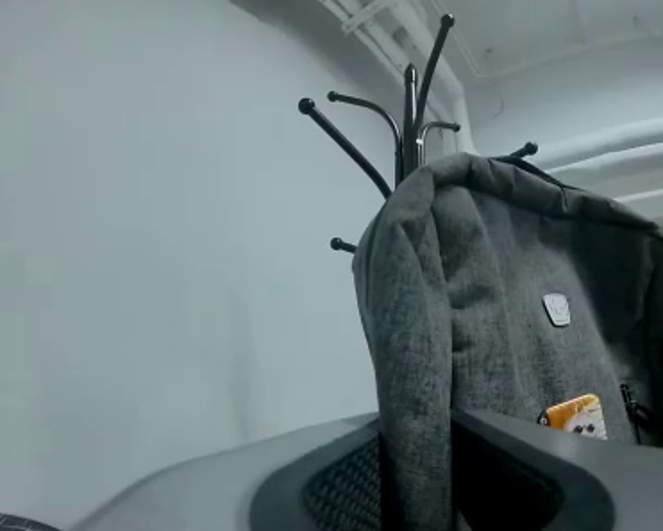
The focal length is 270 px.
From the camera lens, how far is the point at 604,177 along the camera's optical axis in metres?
0.854

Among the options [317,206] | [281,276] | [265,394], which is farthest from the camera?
[317,206]

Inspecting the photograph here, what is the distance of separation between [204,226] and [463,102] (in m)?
1.551

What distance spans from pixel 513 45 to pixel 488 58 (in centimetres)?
22.0

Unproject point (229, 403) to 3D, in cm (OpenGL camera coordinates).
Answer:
(-34.5, -42.5, -83.3)

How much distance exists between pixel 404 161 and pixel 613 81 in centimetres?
192.1

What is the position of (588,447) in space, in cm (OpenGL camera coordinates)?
(6.7, -5.2, -4.2)

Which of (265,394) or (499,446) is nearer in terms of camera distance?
(499,446)

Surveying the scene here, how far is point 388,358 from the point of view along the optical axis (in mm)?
95

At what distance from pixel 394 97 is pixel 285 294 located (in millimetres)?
1634

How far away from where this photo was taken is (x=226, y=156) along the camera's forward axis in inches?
38.59

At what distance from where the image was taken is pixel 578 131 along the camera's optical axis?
1.040 meters

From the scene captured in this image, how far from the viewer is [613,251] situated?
0.124 metres

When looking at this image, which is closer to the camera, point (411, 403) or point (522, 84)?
point (411, 403)

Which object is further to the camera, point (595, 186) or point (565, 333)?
point (595, 186)

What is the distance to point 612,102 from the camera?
0.895 m

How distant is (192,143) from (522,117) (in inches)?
70.96

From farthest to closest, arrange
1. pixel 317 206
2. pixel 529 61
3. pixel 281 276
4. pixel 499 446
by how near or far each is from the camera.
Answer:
pixel 529 61 → pixel 317 206 → pixel 281 276 → pixel 499 446

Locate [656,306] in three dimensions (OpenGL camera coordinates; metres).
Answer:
(0.232, -0.028, -0.102)

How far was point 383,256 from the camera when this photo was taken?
10.9 centimetres

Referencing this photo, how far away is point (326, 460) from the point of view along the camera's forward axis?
0.068 meters

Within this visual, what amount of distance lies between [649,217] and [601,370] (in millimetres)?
1787

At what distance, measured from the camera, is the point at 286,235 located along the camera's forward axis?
1.091 meters
